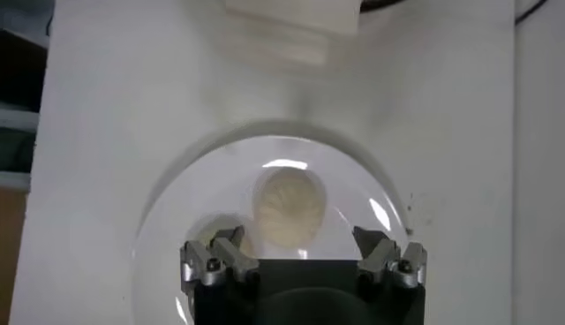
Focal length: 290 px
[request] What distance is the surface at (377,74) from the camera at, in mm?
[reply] 361 mm
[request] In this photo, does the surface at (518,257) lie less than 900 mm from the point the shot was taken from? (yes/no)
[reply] yes
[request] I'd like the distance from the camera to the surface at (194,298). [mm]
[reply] 132 mm
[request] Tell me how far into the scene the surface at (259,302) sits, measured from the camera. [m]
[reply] 0.127 m
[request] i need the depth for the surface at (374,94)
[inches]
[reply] 14.1 in
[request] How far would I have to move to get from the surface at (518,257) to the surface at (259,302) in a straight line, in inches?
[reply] 15.7 in
